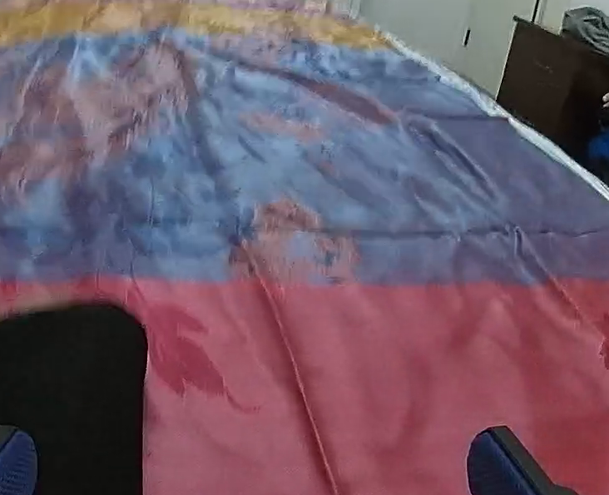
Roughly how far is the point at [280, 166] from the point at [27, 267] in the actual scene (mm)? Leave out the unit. 239
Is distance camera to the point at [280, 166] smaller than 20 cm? No.
